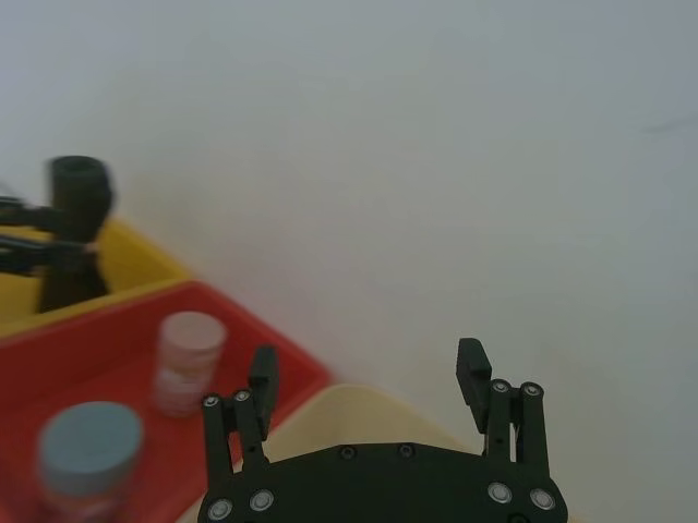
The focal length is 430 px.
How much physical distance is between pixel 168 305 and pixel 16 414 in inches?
5.44

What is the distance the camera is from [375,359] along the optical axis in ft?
1.26

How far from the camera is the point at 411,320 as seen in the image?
0.36 m

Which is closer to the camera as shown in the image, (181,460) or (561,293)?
(561,293)

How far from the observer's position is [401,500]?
98 mm

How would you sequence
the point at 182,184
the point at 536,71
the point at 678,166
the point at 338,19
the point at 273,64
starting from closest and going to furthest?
the point at 678,166, the point at 536,71, the point at 338,19, the point at 273,64, the point at 182,184

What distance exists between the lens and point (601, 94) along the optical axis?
261 mm

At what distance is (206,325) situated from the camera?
35.7cm

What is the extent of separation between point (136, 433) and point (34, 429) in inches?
4.93

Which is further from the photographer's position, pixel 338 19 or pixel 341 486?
pixel 338 19

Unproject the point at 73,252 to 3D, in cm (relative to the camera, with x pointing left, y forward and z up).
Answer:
(17.1, 26.1, 0.6)

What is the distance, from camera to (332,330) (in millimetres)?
397

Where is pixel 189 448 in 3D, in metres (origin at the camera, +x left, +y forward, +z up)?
(0.130, 0.343, -0.151)

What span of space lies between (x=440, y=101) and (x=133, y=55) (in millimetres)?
324

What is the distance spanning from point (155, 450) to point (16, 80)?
495 millimetres

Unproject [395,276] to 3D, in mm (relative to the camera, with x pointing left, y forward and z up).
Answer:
(-37, 357, -12)

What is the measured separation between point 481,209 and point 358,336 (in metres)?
0.16

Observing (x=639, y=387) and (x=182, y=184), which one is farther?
(x=182, y=184)

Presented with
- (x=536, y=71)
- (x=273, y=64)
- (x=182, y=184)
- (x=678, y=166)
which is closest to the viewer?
(x=678, y=166)

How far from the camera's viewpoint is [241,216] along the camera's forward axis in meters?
0.41

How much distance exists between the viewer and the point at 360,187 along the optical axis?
1.155ft

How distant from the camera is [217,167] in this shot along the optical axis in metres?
0.41

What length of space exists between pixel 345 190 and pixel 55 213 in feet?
0.71
